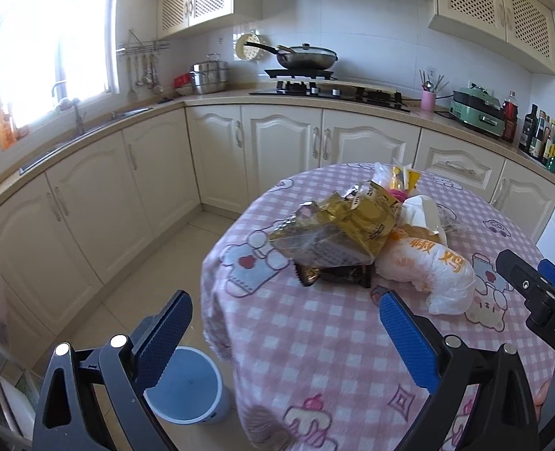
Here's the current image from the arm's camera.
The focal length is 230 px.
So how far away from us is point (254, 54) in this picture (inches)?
51.0 in
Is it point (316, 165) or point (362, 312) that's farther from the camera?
Point (316, 165)
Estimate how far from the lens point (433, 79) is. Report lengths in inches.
35.8 in
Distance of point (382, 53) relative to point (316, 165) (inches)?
32.9 in
